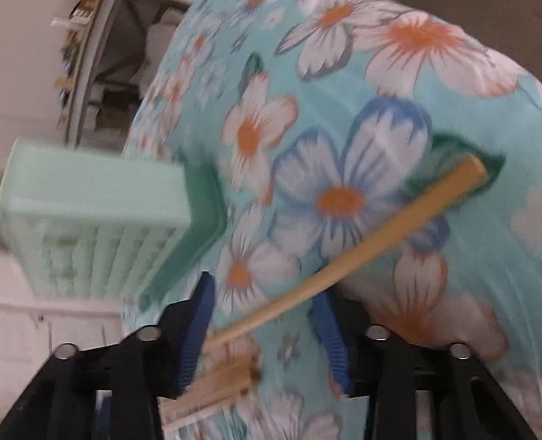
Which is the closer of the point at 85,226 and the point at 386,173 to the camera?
the point at 386,173

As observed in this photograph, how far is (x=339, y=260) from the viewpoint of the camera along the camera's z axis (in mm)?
92

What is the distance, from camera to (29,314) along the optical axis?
1284mm

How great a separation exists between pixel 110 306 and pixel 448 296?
2005 mm

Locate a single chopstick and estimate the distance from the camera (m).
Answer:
(351, 258), 0.088 m

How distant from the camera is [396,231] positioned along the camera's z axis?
75mm

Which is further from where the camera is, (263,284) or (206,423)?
(206,423)

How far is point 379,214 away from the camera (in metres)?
0.08

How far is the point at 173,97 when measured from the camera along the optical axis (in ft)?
0.79

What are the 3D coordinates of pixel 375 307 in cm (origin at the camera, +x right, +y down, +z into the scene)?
(3.4, 2.9, 8.5)

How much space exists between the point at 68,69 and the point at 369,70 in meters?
1.60

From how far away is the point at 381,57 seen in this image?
8.4 centimetres

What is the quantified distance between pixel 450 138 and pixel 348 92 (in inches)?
1.69

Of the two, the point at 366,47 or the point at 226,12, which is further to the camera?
the point at 226,12

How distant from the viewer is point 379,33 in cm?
8.7

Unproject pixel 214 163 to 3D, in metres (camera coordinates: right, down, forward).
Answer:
(-0.037, -0.036, 0.179)

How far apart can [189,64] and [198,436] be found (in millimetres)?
325

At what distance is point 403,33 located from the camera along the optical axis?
0.263 ft
